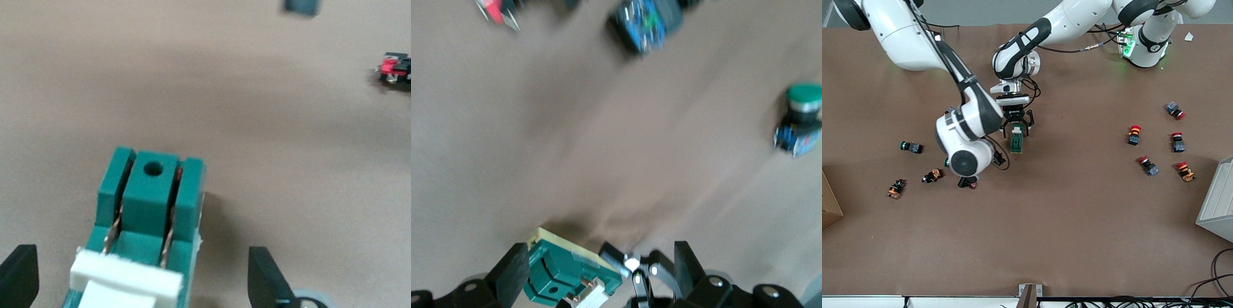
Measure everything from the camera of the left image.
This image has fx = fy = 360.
gripper tip distance to the switch near <143, 229>: 0.03 m
